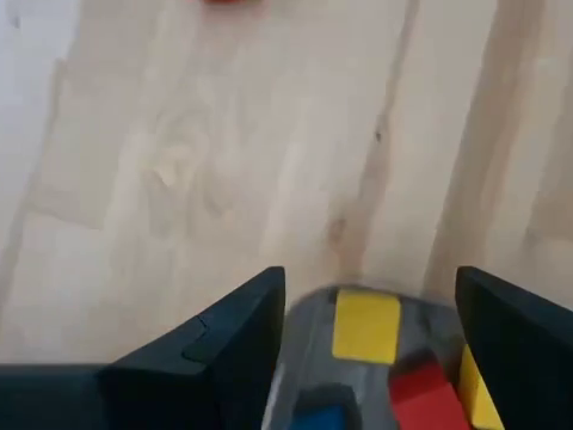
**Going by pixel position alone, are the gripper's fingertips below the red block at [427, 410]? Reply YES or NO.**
NO

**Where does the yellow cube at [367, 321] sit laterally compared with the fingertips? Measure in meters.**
0.007 to the right

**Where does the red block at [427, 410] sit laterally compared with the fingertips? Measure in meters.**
0.035 to the right

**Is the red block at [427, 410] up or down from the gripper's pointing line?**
down

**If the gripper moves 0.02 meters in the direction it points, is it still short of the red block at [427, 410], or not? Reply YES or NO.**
YES

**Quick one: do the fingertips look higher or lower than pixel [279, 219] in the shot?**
lower

